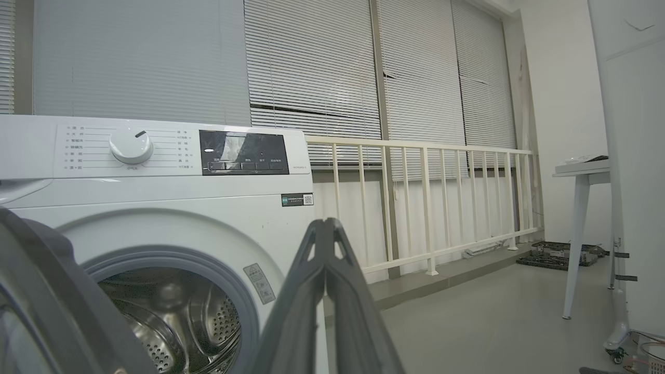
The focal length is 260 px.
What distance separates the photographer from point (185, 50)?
124.4 centimetres

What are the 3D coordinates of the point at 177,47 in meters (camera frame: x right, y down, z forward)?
(-0.761, -0.674, 1.229)

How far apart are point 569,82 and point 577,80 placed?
69mm

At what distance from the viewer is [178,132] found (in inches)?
16.36

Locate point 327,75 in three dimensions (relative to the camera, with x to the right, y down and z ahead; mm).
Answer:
(-26, -686, 1616)

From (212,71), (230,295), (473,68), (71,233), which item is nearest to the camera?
(71,233)

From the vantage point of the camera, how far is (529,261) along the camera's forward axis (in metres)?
1.927

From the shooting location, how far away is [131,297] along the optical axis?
37.4 centimetres

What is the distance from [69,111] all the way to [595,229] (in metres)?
3.677

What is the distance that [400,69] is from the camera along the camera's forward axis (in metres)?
1.937

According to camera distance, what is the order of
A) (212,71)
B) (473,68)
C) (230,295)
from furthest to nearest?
(473,68), (212,71), (230,295)

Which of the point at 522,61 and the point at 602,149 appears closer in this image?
the point at 602,149

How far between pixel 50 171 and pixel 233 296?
314 mm

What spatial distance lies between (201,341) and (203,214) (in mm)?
214

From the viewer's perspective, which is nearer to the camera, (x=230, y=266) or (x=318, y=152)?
(x=230, y=266)

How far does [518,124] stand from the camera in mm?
2698

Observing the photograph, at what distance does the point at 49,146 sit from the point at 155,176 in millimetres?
138

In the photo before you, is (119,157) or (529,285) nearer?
(119,157)

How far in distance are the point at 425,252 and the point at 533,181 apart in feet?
5.294

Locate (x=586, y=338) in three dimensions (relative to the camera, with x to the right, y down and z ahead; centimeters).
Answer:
(103.1, 63.2, 96.4)

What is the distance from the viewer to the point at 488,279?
171.5 centimetres

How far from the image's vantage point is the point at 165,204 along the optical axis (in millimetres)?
381

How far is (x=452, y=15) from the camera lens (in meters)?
2.352
